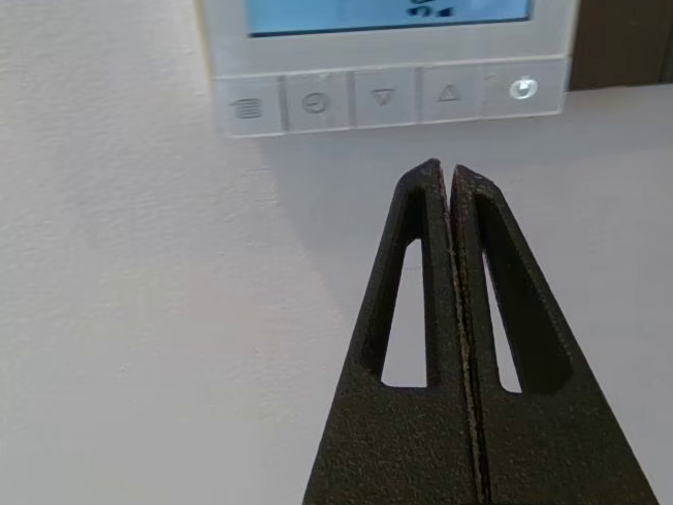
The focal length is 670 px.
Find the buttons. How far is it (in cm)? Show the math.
Position in the image: (382, 98)
Edges: (354, 100), (416, 97)
Size in pixels = √((416 - 354)² + (100 - 97)²) = 62 px
Real size ≈ 1.4 cm
Depth = focal length × real size / size in pixels = 670 × 1.4 / 62 = 15.1 cm
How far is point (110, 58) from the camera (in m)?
0.161
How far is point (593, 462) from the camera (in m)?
0.071
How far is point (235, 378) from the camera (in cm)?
22.5
